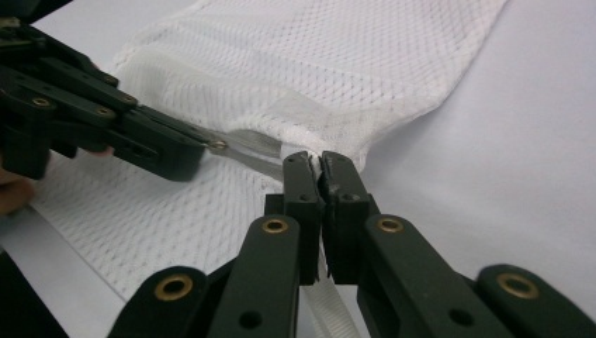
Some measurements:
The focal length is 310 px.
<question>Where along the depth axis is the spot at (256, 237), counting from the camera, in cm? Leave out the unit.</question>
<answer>6.7</answer>
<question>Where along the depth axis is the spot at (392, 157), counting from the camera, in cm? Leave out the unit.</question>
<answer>15.7</answer>
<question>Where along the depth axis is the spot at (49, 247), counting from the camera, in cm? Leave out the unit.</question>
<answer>17.9</answer>
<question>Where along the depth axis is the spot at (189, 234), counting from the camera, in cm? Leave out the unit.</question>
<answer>15.4</answer>
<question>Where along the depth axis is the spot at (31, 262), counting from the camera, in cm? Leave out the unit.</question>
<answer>17.4</answer>
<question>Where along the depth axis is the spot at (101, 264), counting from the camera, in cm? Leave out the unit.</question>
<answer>16.2</answer>
